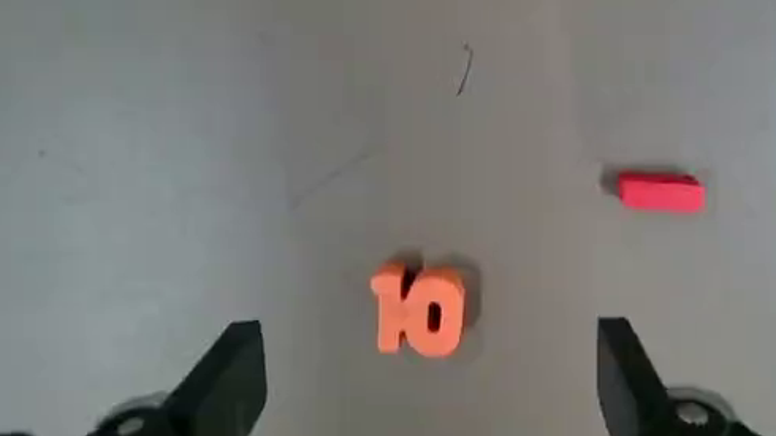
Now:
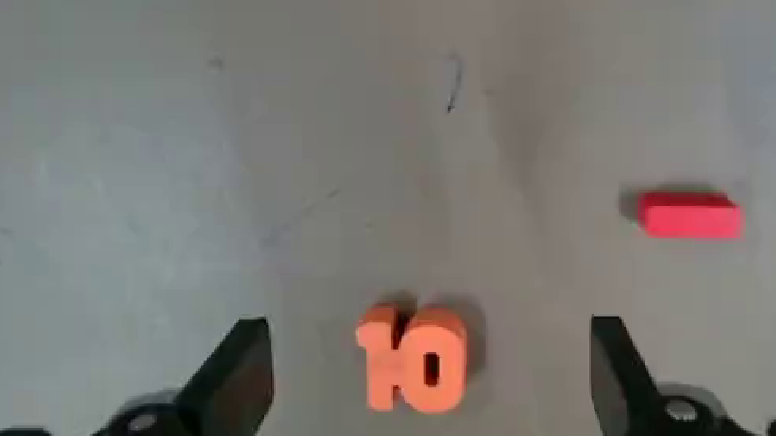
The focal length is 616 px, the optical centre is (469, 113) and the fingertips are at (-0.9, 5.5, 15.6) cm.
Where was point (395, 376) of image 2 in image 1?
[402, 323]
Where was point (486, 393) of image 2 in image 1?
[482, 340]
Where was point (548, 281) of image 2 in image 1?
[538, 244]
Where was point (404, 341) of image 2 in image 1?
[412, 292]
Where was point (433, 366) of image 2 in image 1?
[435, 314]
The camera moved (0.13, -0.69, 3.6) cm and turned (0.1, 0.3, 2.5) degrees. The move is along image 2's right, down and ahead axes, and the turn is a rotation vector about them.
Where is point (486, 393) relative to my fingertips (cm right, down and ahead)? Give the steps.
Match in image 1: (482, 340)
Lens distortion: small
Corrected for the turn = (482, 340) rotated by (-0.1, -0.3, -2.5) degrees = (489, 340)
Shift in y = 340 - 393 = -53 px
Pixels from centre = 340 - 113 = 227 px
Depth = (focal length * move down - pixels from centre * move ahead) / shift = (616 * (-0.69) - 227 * 3.6) / (-53) = (-425.04 - 817.2) / (-53) = -1242.24 / (-53) = 23.4 cm
Right of the camera = (x - centre x) * depth / focal length = (486 - 469) * 23.4 / 616 = 0.6 cm
Down from the camera = (y - centre y) * depth / focal length = (393 - 113) * 23.4 / 616 = 10.6 cm
From the fingertips = (right, down, depth) - fingertips = (0.6, 10.6, 23.4) - (-0.9, 5.5, 15.6) = (1.5, 5.1, 7.8) cm
Would closing now pinch that exact spot? no
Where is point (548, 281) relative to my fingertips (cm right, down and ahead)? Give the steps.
Match in image 1: (538, 244)
Lens distortion: small
Corrected for the turn = (538, 244) rotated by (-0.1, -0.3, -2.5) degrees = (540, 242)
Shift in y = 242 - 281 = -39 px
Pixels from centre = 242 - 113 = 129 px
Depth = (focal length * move down - pixels from centre * move ahead) / shift = (616 * (-0.69) - 129 * 3.6) / (-39) = (-425.04 - 464.4) / (-39) = -889.44 / (-39) = 22.8 cm
Right of the camera = (x - centre x) * depth / focal length = (548 - 469) * 22.8 / 616 = 2.9 cm
Down from the camera = (y - centre y) * depth / focal length = (281 - 113) * 22.8 / 616 = 6.2 cm
From the fingertips = (right, down, depth) - fingertips = (2.9, 6.2, 22.8) - (-0.9, 5.5, 15.6) = (3.8, 0.7, 7.2) cm
Would closing now pinch that exact spot? no
